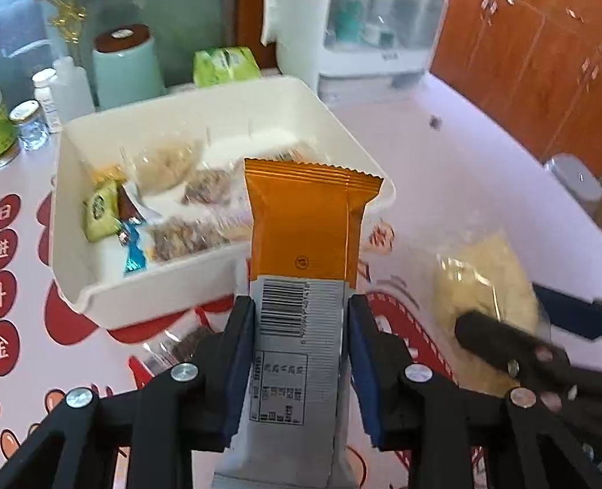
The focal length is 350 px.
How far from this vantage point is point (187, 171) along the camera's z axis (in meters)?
0.40

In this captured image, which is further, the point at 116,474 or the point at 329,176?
the point at 116,474

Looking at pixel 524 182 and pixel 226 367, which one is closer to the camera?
pixel 226 367

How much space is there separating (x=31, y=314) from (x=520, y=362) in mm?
405

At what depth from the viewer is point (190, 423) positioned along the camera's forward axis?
69mm

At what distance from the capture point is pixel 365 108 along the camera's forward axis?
22.21 inches

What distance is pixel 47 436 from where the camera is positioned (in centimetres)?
5.2

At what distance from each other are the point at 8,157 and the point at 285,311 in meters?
0.56

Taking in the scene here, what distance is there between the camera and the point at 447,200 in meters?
0.45

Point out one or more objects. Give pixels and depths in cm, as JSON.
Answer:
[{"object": "green canister", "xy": [125, 63], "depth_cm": 40.1}, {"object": "white bin", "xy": [137, 288], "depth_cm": 25.2}]

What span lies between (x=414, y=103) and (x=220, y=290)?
1.660ft

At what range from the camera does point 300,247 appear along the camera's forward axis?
0.388 ft

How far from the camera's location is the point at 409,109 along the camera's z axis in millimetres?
582

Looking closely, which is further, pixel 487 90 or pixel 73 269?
pixel 487 90

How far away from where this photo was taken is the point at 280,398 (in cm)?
10.6

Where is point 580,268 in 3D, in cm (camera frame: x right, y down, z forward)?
(41.7, 4.6, 40.5)

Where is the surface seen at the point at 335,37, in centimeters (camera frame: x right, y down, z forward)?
(5.0, -29.2, 43.7)

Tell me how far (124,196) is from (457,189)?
1.445 ft
